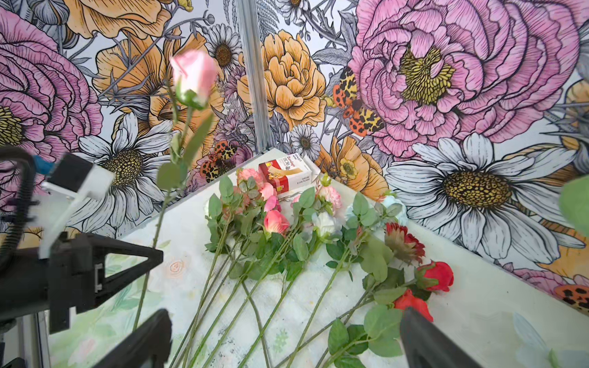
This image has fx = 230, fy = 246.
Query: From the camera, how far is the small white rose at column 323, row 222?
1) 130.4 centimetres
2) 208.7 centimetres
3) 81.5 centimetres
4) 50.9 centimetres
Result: 4
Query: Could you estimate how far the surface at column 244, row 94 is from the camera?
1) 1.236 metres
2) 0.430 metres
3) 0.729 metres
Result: 3
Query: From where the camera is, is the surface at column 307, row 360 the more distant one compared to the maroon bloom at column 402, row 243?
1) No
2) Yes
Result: 1
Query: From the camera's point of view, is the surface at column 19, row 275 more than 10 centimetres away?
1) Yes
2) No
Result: 1
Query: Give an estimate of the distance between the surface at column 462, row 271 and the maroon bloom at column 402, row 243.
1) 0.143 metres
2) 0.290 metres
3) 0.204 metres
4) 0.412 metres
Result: 1
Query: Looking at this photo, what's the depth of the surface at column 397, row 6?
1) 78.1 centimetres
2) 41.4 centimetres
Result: 2
